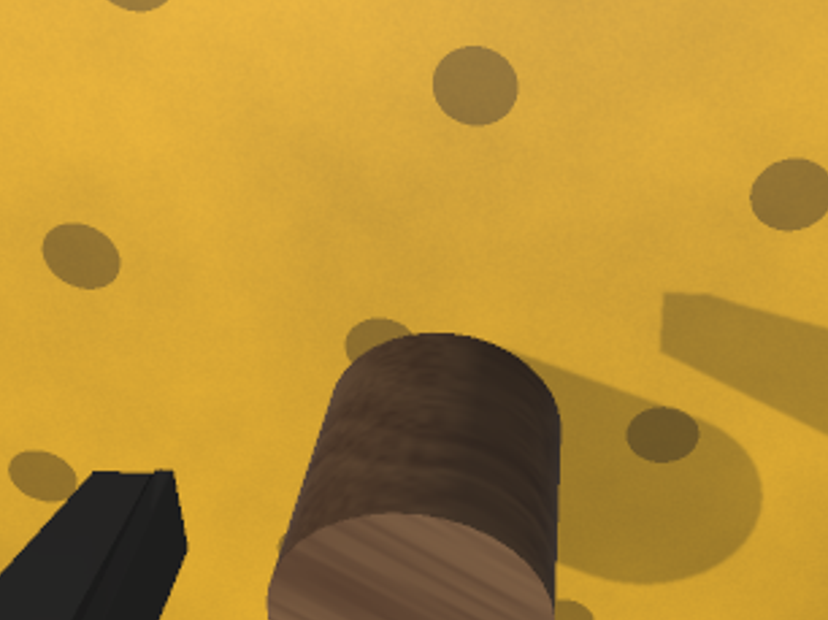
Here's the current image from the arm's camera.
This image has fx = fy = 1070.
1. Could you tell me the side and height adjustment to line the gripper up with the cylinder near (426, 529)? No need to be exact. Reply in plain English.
Just 18 mm left and 31 mm down.
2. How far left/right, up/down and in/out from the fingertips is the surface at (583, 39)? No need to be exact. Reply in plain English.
Roughly 4 mm right, 28 mm up and 71 mm forward.
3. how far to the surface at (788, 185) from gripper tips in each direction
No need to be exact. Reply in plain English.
Roughly 38 mm right, 3 mm up and 71 mm forward.
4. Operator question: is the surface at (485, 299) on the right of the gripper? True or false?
false
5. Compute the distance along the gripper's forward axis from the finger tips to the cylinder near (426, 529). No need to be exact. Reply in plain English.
29 mm from the fingertips.
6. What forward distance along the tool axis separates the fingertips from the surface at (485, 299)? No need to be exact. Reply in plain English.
Still 72 mm.
